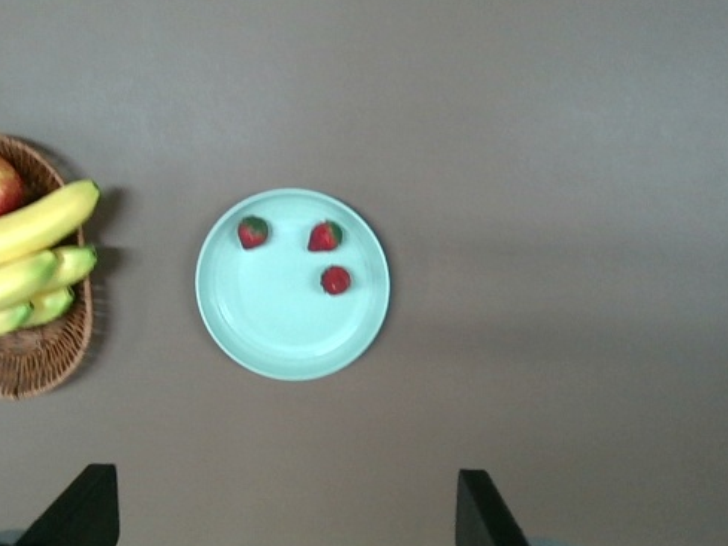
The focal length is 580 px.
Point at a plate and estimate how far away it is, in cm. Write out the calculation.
Position in the image: (268, 314)
Endpoints: (195, 284), (389, 284)
Span in pixels = 389 - 195 = 194 px
Physical span ≈ 19.9 cm
Depth = focal length × physical span / span in pixels = 580 × 19.9 / 194 = 59.5 cm
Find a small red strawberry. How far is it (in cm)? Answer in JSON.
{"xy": [325, 234], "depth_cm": 57.5}
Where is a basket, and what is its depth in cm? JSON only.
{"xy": [24, 363], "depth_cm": 62.6}
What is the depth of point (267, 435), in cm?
65.0
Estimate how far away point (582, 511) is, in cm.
65.8
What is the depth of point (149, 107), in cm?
58.2
